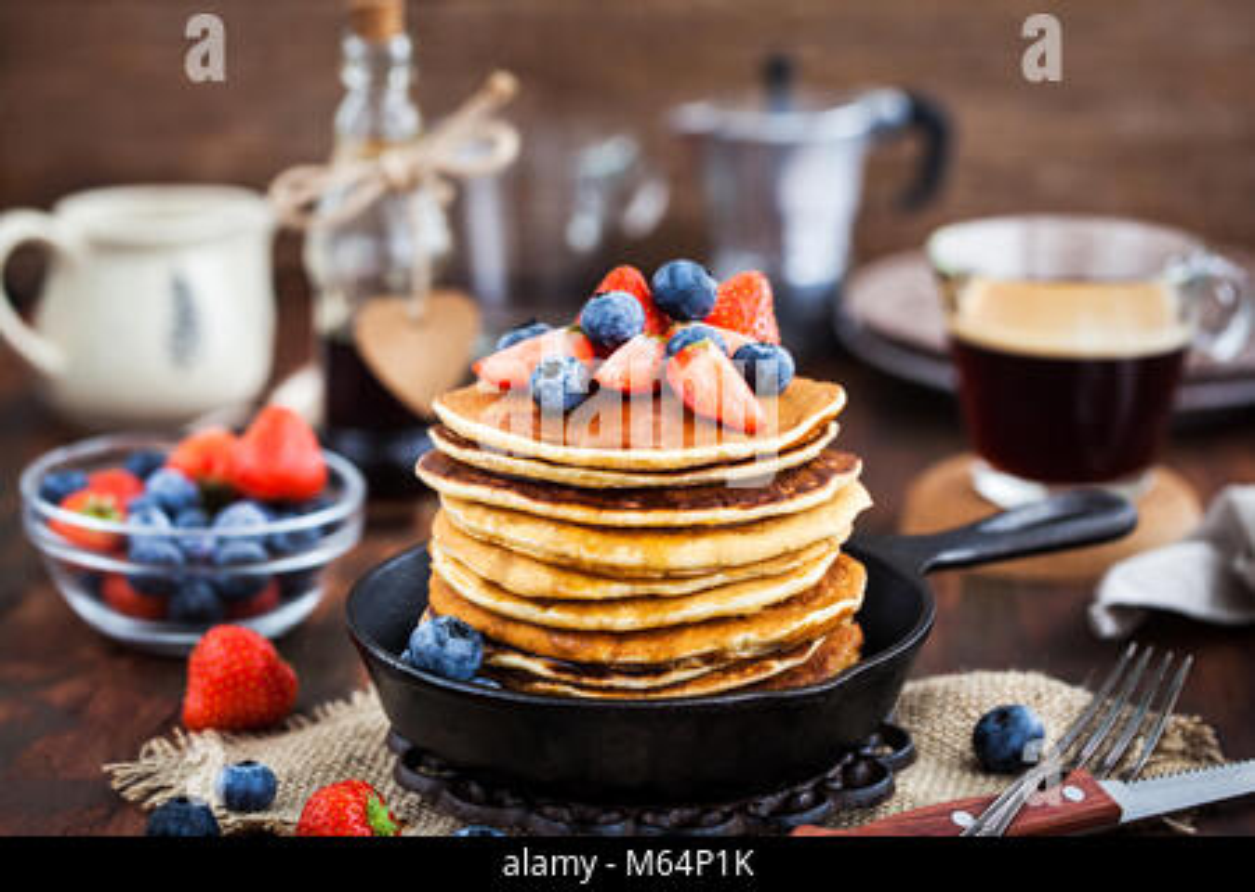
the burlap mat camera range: 26.7 inches.
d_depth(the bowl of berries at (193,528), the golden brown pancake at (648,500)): 5.4 inches.
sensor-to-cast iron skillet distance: 24.0 inches.
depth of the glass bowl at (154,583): 29.5 inches.
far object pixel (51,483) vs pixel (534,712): Pixel (51,483).
